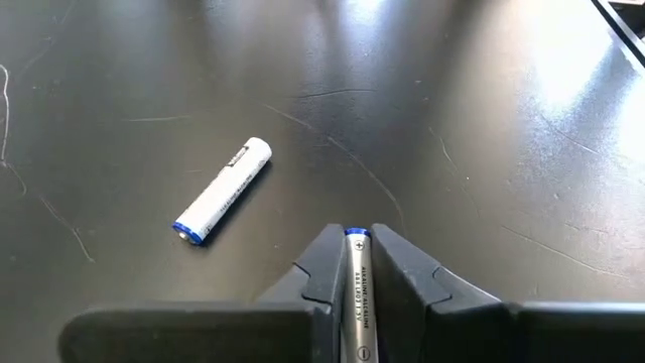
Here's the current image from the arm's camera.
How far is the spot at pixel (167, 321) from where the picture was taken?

1.4 inches

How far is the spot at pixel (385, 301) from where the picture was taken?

3.2 inches

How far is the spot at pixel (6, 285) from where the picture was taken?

4.9 inches

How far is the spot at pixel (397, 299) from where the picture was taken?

2.9 inches

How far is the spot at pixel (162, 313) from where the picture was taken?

1.3 inches

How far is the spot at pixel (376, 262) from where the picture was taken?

3.5 inches

